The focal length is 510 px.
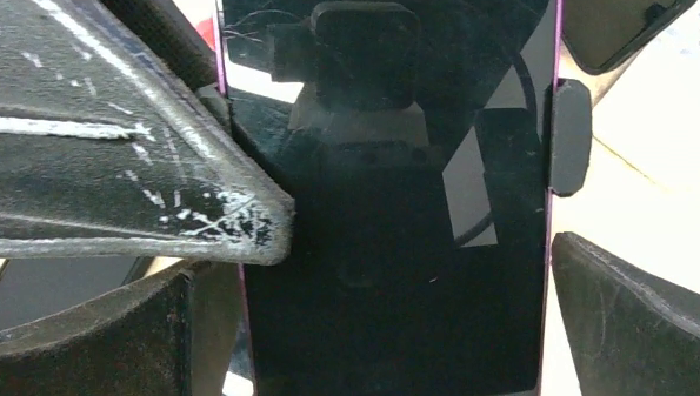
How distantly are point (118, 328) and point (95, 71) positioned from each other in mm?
44

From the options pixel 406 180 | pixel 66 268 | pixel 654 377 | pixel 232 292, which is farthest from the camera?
pixel 66 268

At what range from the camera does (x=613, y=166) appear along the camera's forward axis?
27.8cm

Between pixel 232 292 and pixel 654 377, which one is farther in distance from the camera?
pixel 232 292

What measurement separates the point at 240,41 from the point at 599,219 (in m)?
0.241

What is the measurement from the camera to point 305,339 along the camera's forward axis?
0.382ft

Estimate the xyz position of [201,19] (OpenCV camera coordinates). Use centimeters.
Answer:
(-9.3, -11.3, 33.2)

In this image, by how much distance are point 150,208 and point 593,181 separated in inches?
9.89

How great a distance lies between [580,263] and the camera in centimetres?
12.1

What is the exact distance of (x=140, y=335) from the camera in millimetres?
93

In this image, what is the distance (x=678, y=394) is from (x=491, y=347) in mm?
47

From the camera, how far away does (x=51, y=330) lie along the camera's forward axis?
84 millimetres

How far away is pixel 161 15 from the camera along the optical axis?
12.2cm

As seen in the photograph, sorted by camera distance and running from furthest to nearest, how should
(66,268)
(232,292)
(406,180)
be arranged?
(66,268), (232,292), (406,180)

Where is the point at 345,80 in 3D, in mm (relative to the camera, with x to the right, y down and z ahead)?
(-1, -23, 102)

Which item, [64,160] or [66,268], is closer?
[64,160]

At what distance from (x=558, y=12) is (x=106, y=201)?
0.096 meters

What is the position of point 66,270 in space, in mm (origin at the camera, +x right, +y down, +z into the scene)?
(-161, 42, 311)

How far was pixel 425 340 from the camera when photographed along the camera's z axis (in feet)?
0.388

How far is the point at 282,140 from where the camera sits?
0.105m

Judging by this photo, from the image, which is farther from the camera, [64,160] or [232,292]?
[232,292]

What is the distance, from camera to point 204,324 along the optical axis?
0.120 metres
